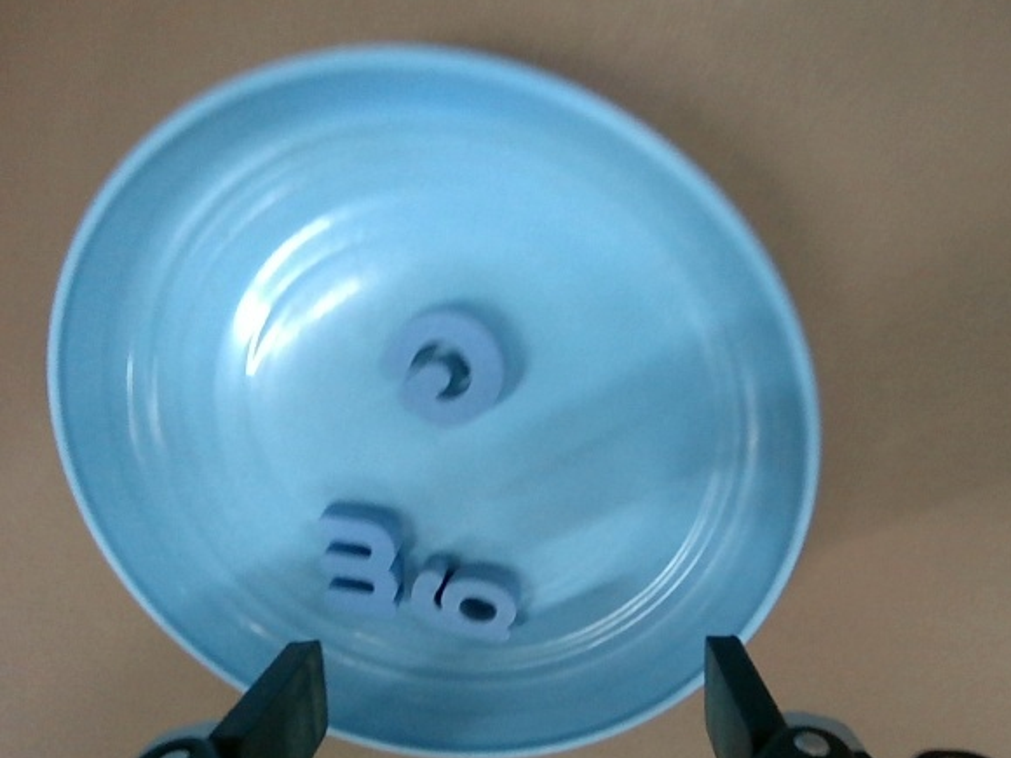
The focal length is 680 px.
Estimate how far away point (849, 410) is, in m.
0.18
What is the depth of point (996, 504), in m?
0.19
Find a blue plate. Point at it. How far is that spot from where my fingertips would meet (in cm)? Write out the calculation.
Where the fingertips would meet: pixel (517, 650), depth ≈ 16.4 cm
Blue plate: pixel (698, 297), depth ≈ 16.5 cm
Forward = object depth - fingertip depth = 16.5 - 16.4 = 0.1 cm
Right of the fingertips ≈ 4.4 cm
Down from the fingertips ≈ -8.6 cm
Distance = √(forward² + right² + down²) = √(0.1² + 4.4² + (-8.6)²) = 9.7 cm
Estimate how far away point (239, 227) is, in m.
0.17
